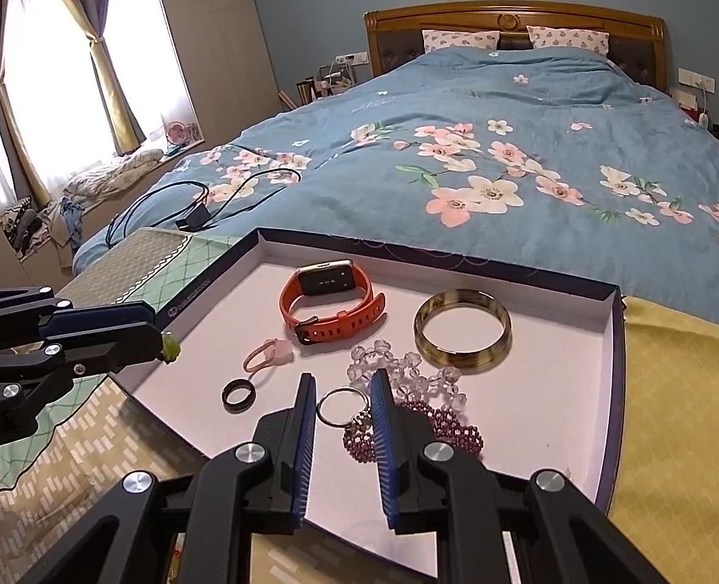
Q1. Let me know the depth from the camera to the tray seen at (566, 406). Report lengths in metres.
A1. 0.171 metres

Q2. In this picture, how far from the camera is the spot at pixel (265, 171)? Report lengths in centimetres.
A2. 87.2 centimetres

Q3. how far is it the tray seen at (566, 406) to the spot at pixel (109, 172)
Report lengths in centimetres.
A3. 238.7 centimetres

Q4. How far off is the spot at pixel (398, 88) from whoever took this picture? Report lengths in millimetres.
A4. 1346 millimetres

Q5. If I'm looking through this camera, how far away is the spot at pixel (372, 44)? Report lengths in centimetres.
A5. 194.7 centimetres

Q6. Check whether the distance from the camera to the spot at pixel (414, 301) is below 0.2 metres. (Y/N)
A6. N

